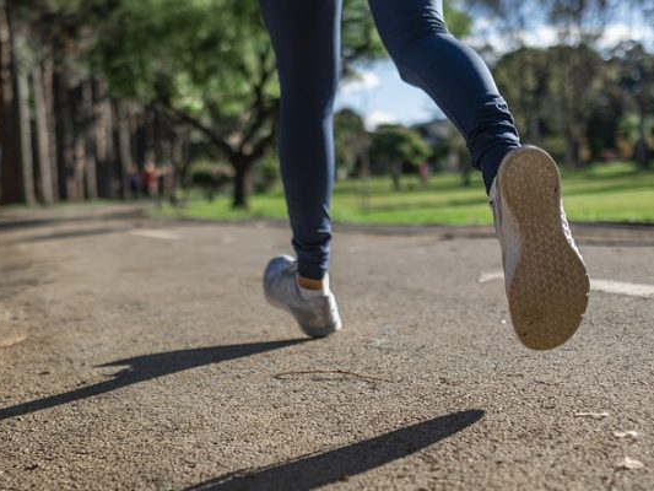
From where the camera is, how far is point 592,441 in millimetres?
1610

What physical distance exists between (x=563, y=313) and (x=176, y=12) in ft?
83.8

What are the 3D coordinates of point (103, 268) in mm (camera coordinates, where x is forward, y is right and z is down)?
(6673, -1714, 174)

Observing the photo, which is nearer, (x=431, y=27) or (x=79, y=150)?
(x=431, y=27)

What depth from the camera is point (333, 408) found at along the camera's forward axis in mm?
1977

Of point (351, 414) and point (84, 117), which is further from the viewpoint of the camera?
point (84, 117)

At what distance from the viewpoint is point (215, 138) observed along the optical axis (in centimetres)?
2748

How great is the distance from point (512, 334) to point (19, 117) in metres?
31.5

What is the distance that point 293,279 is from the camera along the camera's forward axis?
2.79 meters

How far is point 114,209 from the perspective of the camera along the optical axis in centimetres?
2887

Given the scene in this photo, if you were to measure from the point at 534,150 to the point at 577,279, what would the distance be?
0.28 m

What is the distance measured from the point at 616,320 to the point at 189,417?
1.42 metres

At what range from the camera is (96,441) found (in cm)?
185

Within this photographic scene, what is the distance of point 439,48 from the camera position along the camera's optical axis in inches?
82.4

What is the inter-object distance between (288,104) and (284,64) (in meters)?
0.13

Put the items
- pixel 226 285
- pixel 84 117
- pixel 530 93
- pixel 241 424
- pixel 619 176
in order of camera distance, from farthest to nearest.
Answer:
pixel 530 93
pixel 84 117
pixel 619 176
pixel 226 285
pixel 241 424

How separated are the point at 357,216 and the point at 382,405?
14.9 meters

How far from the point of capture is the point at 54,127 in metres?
42.3

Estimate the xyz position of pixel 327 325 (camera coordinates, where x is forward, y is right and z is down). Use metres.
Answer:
(2.84, 0.00, 0.26)

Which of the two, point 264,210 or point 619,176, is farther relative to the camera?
point 619,176

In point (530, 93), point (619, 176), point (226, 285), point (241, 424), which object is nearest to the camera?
point (241, 424)

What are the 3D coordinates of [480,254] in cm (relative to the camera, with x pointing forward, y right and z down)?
(567, 98, 6)

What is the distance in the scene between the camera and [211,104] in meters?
35.4
